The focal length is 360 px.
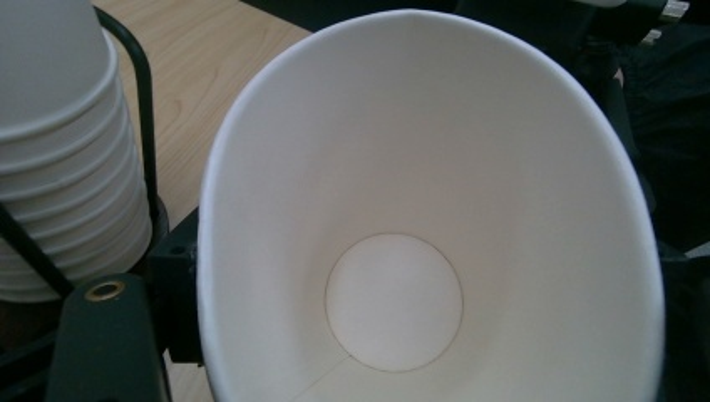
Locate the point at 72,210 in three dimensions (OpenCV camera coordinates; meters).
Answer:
(-0.118, 0.004, 0.150)

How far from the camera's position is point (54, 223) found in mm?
148

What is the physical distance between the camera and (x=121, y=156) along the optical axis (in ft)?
0.535

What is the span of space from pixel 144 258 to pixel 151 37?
0.264m

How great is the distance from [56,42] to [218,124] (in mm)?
205

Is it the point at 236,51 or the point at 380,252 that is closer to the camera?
the point at 380,252

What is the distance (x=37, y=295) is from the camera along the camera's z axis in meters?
0.179

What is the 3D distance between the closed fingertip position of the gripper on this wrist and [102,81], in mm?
119

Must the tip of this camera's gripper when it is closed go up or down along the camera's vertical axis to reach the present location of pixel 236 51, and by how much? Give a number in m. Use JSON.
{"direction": "up", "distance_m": 0.166}

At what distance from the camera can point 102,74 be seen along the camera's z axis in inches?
5.38

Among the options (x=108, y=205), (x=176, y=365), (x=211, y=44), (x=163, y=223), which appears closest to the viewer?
(x=108, y=205)

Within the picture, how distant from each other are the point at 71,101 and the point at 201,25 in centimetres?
33.2

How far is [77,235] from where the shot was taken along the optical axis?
161 millimetres

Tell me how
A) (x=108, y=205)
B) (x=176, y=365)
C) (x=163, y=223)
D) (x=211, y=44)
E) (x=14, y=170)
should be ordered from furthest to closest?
(x=211, y=44)
(x=163, y=223)
(x=176, y=365)
(x=108, y=205)
(x=14, y=170)

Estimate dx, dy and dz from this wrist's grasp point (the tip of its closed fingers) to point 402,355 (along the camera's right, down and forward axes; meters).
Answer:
(0.007, 0.052, 0.014)

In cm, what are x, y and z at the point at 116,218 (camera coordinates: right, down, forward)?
(-11.6, 0.8, 17.6)

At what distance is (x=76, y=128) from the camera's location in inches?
5.15

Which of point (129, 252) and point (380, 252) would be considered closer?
point (380, 252)

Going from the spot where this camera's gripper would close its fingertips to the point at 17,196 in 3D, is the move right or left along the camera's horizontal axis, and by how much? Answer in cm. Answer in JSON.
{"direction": "left", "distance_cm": 13.1}

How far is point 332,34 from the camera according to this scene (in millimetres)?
77

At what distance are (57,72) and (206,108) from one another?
21.5 centimetres

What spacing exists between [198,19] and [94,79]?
13.17 inches

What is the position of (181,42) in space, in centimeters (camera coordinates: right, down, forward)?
(-18.0, -16.5, 37.5)

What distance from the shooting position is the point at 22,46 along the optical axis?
10.5cm

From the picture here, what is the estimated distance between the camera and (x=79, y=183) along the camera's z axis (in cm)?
14.5

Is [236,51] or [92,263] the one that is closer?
[92,263]

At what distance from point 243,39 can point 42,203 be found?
332 mm
